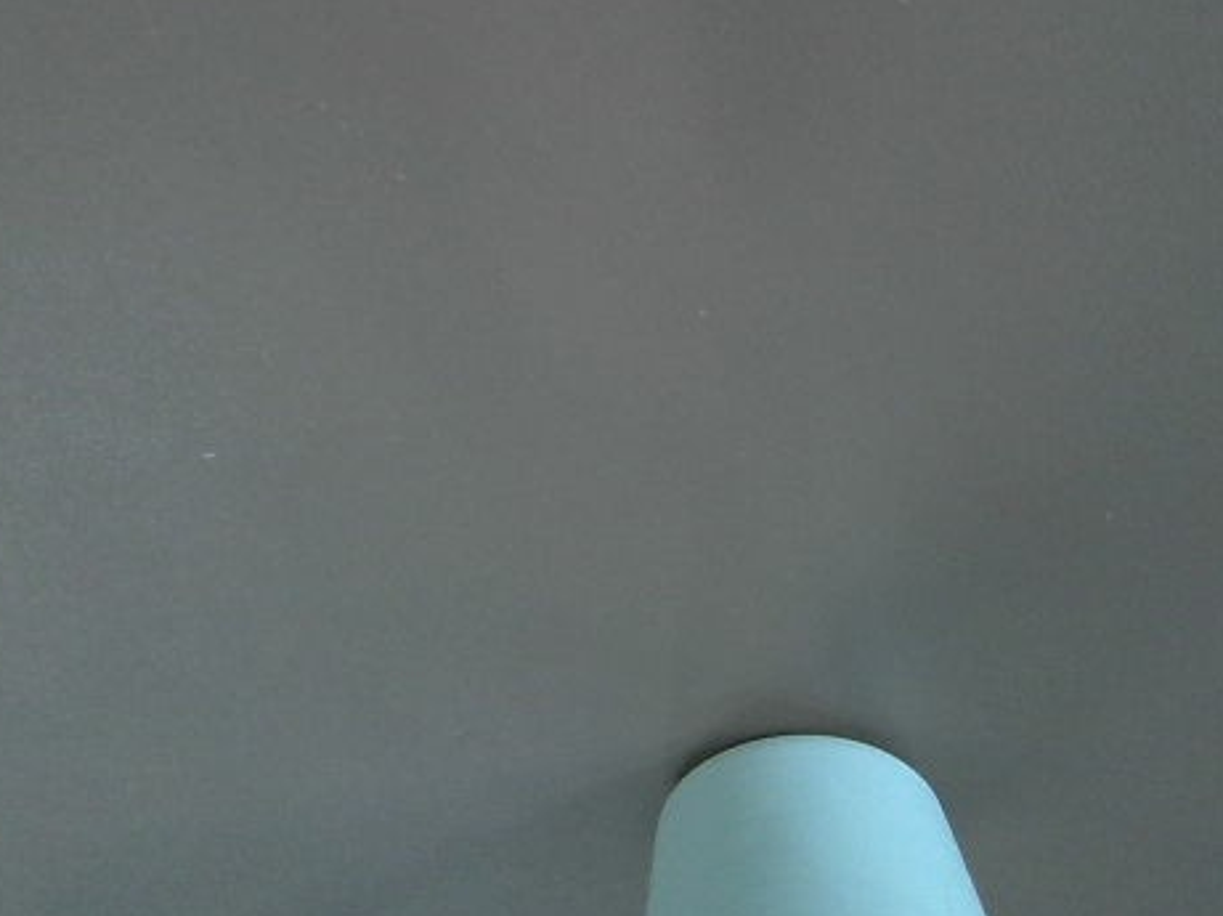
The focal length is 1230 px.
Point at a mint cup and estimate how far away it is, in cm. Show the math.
Position in the image: (794, 832)
Endpoints: (659, 831), (951, 831)
Apparent size = 951 - 659 = 292 px
True size ≈ 5.5 cm
Depth = focal length * true size / apparent size = 1230 * 5.5 / 292 = 23.2 cm
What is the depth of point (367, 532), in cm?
21.8
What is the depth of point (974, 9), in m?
0.163
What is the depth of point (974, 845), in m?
0.261
